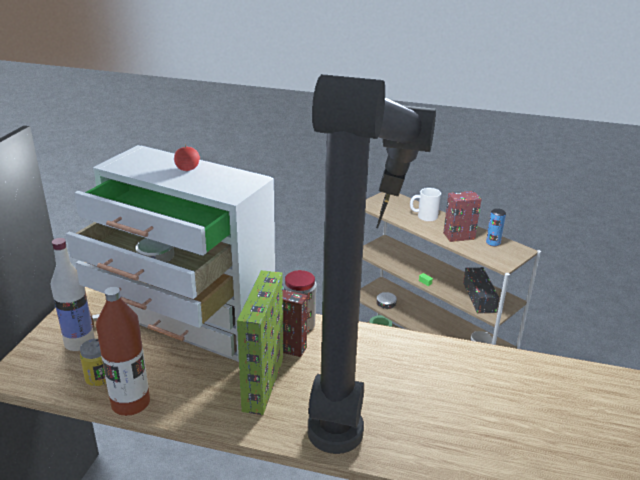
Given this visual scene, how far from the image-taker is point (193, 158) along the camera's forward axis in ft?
5.076

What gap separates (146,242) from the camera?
5.068 ft

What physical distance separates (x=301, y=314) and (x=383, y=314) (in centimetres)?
124.8

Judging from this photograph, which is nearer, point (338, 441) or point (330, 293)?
point (330, 293)

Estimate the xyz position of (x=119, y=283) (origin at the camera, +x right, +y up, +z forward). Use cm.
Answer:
(-46.2, -10.0, 152.8)

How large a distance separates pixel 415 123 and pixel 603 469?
0.823 metres

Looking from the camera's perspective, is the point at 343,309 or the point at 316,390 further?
the point at 316,390

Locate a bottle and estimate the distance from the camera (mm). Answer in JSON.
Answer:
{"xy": [122, 355], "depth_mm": 1407}

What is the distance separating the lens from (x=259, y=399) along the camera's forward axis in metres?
1.479

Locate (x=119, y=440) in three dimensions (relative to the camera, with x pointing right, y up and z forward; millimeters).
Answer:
(-751, -751, 2482)

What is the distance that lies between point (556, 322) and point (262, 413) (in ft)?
6.866

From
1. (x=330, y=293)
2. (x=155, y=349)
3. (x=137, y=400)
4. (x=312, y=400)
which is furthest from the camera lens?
(x=155, y=349)

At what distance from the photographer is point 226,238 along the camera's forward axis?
148.5 centimetres

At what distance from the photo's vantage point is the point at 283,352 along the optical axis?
5.538ft

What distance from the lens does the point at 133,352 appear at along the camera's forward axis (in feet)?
4.660

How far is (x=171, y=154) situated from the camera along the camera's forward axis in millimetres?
1661

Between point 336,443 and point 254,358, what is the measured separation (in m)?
0.248

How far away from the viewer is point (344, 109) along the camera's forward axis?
103.4 cm
